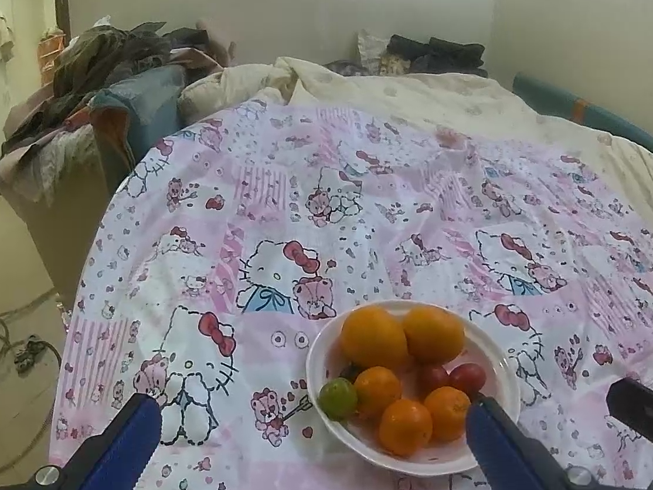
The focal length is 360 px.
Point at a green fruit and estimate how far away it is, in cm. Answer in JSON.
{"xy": [337, 399], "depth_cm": 26.7}
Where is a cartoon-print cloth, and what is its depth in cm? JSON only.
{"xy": [262, 221], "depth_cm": 49.6}
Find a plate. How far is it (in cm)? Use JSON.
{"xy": [438, 460], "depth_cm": 25.2}
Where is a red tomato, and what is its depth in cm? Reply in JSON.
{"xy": [468, 378], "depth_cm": 30.2}
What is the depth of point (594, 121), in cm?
87.8
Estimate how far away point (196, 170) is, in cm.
51.2
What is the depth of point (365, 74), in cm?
131.6
